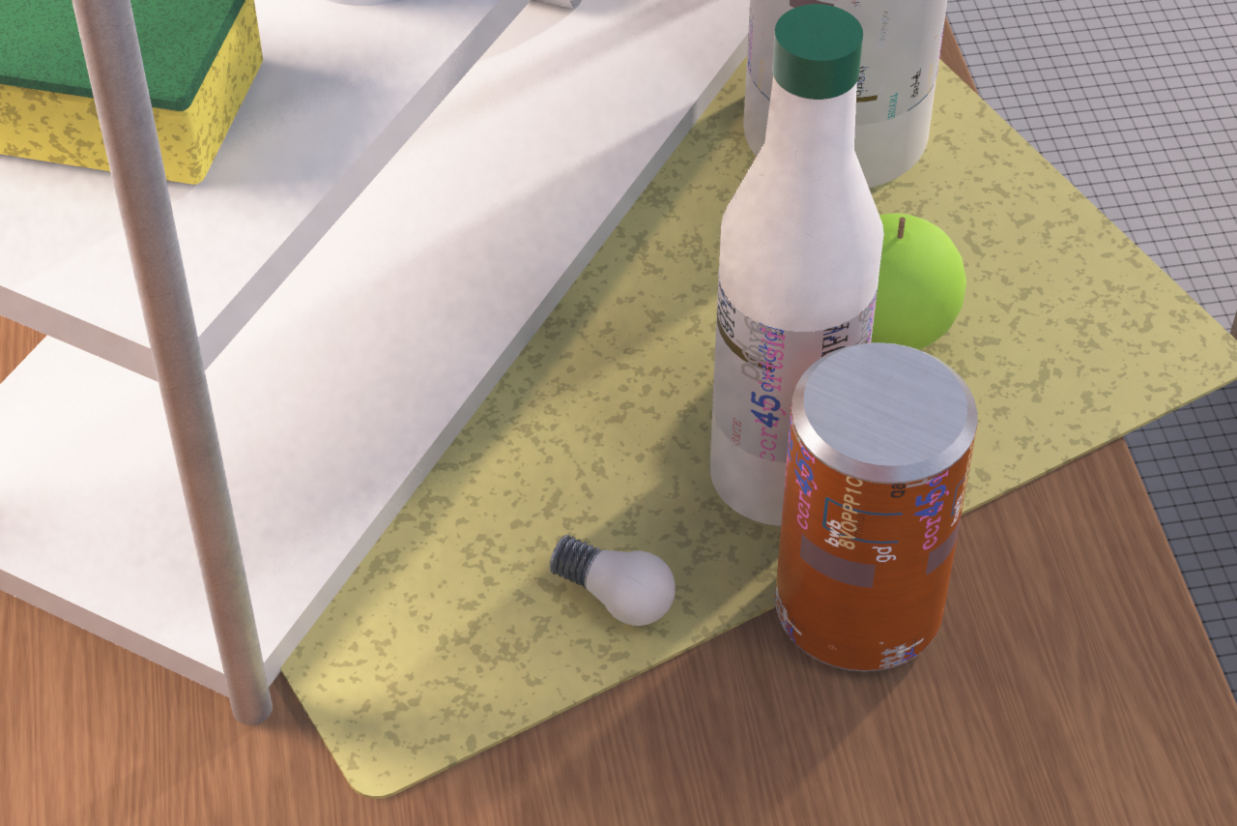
How far does the bulb located at (618, 579) lie from the point of view of this shot? 87.8 centimetres
Is the spot at (468, 156) or is the can located at (872, 504) the farther one from the camera? the spot at (468, 156)
Distance from camera: which is greater, the bottle located at (791, 256) or the spot at (524, 287)? the spot at (524, 287)
Determine whether the spot at (226, 224) or the spot at (627, 29) is closer to the camera. the spot at (226, 224)
Can you tell how far the spot at (508, 262) is from the camera? 100.8 centimetres
How far is the spot at (489, 276) from me, looking through this camera? 100.3 centimetres
How far away from the viewer does the spot at (763, 74) sit? 103.4 centimetres
Find the real distance, not the image one, between the spot at (627, 29) and the can located at (872, 504). 39.1 centimetres
